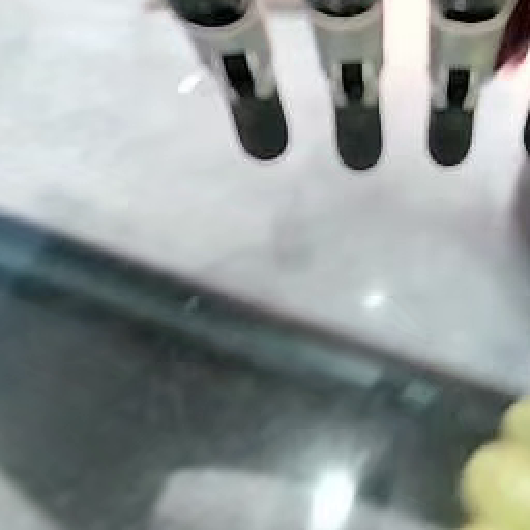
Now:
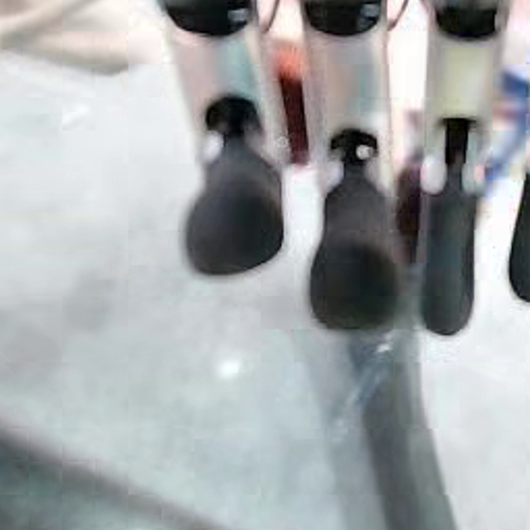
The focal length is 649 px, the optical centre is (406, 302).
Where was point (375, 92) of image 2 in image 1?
moved
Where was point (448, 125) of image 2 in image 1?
moved
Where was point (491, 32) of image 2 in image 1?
on the gripper
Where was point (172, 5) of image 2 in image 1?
on the gripper
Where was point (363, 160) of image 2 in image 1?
on the gripper
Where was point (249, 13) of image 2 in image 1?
on the gripper
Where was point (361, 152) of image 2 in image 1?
on the gripper
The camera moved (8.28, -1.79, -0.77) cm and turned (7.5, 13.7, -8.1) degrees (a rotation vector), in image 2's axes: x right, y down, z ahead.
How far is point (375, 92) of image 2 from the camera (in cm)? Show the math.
Same point in image 1: it moved, so can't triangulate
Depth by eye ≈ 13.4 cm
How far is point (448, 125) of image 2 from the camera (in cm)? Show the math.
Same point in image 1: it moved, so can't triangulate
Depth by eye ≈ 13.2 cm
